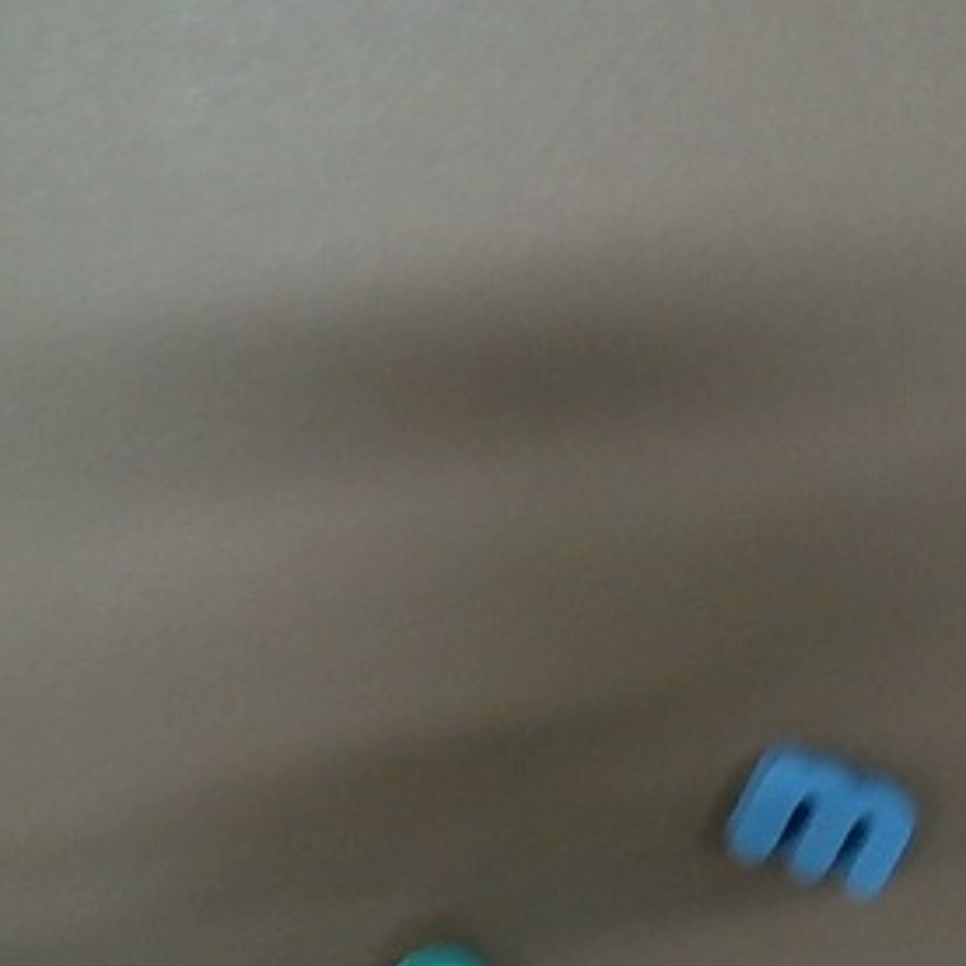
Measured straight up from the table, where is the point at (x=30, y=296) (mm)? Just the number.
0
